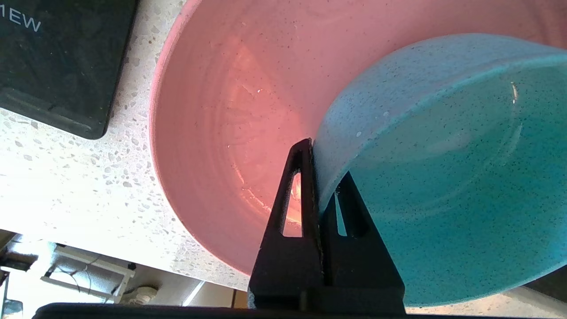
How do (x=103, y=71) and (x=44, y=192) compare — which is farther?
(x=44, y=192)

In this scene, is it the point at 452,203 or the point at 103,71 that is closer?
the point at 103,71

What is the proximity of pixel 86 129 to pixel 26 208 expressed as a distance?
0.294 feet

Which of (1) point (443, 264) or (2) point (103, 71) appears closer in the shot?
(2) point (103, 71)

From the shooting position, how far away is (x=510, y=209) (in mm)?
161

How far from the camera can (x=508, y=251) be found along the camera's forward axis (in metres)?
0.157

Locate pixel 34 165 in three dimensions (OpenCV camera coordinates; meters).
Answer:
(-0.142, 0.001, 0.161)

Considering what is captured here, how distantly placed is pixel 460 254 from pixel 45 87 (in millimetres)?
239

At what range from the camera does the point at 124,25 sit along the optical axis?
0.120 metres

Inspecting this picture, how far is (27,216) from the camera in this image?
0.612ft

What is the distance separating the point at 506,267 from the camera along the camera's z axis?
15.6 cm

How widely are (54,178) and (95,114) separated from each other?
0.061 metres

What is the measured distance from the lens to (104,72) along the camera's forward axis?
0.421 feet

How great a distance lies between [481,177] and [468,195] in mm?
13

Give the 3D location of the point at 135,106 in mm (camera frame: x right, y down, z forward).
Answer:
(-75, -29, 144)

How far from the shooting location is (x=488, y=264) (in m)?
0.162

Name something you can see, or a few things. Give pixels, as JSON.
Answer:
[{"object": "pink plate", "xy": [221, 111]}]

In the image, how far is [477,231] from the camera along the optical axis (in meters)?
0.170
